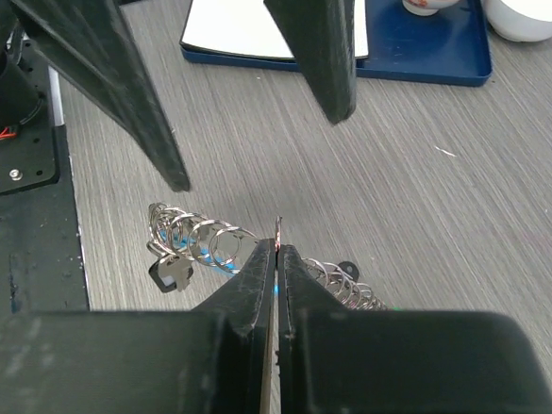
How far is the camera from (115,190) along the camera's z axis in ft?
1.186

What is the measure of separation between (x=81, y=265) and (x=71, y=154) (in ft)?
0.399

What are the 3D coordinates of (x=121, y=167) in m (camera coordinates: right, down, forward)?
(-0.155, -0.040, 0.373)

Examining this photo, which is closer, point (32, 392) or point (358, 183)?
point (32, 392)

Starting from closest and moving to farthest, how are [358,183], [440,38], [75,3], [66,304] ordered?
[75,3] < [66,304] < [358,183] < [440,38]

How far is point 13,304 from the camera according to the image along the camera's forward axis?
0.315 metres

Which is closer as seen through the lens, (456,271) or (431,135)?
(456,271)

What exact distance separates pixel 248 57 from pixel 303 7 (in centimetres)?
29.6

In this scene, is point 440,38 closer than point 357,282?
No

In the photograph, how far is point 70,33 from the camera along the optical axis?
3.90 inches

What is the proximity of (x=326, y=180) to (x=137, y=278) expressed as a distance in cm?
19.9

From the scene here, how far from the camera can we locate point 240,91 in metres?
0.413

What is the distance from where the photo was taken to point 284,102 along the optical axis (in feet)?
1.334

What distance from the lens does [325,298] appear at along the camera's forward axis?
0.089m

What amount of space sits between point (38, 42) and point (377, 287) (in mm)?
289

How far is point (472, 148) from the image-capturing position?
0.383 m

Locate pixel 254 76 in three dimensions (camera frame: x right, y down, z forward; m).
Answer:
(-0.025, -0.148, 0.422)

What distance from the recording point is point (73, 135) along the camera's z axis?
15.26 inches

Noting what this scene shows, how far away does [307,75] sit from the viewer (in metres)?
0.155

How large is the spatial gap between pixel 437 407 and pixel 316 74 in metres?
0.138

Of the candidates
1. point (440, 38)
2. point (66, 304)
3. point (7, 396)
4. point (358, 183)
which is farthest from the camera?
point (440, 38)

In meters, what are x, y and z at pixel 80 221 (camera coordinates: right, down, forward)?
(-0.183, 0.013, 0.348)
